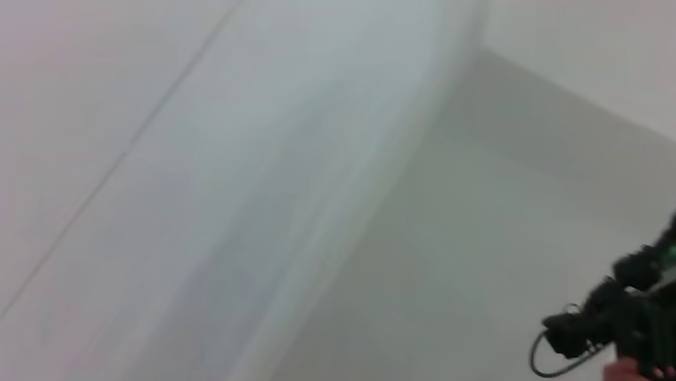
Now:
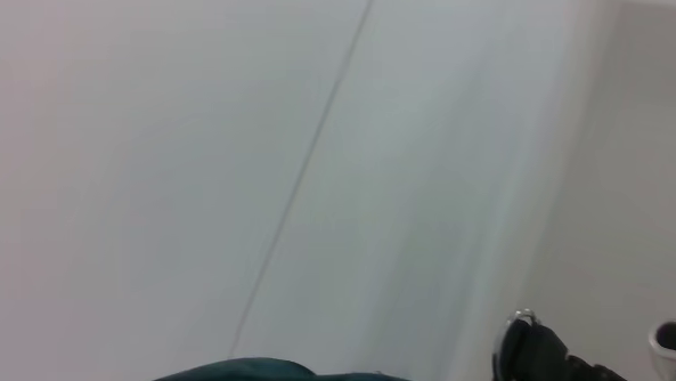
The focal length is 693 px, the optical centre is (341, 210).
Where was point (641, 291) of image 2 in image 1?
[420, 321]
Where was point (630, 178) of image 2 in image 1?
[437, 217]
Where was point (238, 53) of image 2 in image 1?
[69, 27]
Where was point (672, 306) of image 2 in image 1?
[443, 340]
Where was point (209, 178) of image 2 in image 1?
[3, 151]
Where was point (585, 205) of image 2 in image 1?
[392, 232]
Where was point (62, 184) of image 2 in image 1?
out of view
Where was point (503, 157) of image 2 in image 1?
[328, 176]
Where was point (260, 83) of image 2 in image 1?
[88, 63]
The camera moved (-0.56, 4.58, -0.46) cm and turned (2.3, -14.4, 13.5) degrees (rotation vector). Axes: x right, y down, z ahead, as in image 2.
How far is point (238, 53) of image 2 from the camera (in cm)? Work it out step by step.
In image 1: (69, 27)
Lens distortion: small
Without the rotation = (69, 27) rotated by (-2.3, 14.4, -13.5) degrees = (227, 111)
Shift in y = 111 - 53 = 58 px
Pixels from centre = 111 - 210 = -99 px
Depth = (focal length * move down - pixels from centre * move ahead) / shift = (693 * 4.58 - (-99) * (-0.46)) / 58 = (3173.94 - 45.54) / 58 = 3128.4 / 58 = 53.9 cm
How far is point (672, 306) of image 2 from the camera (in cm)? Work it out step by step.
In image 1: (443, 340)
Lens distortion: small
Without the rotation = (443, 340) rotated by (-2.3, 14.4, -13.5) degrees = (667, 329)
Shift in y = 329 - 306 = 23 px
Pixels from centre = 329 - 210 = 119 px
Depth = (focal length * move down - pixels from centre * move ahead) / shift = (693 * 4.58 - 119 * (-0.46)) / 23 = (3173.94 - (-54.74)) / 23 = 3228.68 / 23 = 140.4 cm
